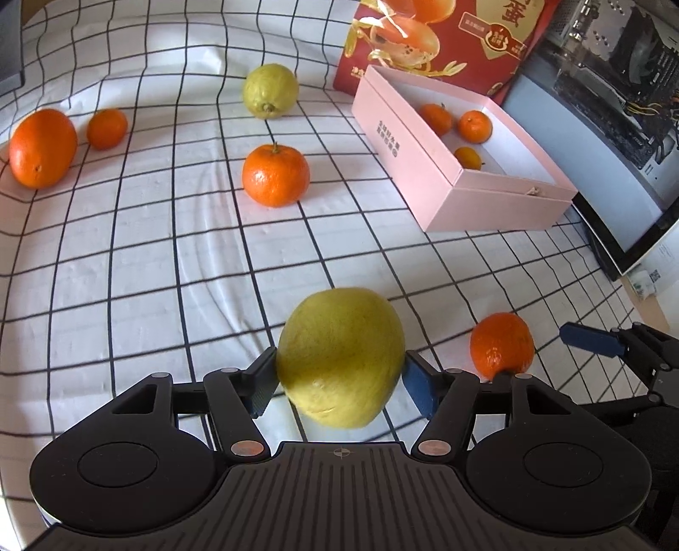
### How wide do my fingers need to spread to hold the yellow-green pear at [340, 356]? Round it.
5 cm or so.

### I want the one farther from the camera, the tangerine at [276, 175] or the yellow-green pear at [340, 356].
My answer is the tangerine.

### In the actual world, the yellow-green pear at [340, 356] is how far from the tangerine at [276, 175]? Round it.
Around 14 cm.

